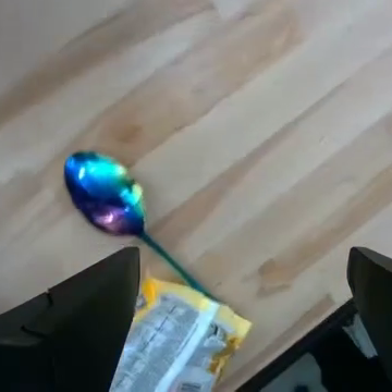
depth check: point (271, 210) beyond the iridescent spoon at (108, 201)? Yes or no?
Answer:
yes
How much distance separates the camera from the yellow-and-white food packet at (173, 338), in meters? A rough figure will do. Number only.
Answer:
0.26
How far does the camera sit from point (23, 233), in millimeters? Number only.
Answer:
251
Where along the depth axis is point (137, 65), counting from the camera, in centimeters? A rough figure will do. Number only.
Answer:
24
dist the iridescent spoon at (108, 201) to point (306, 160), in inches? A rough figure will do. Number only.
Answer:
6
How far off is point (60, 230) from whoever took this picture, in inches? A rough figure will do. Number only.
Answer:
10
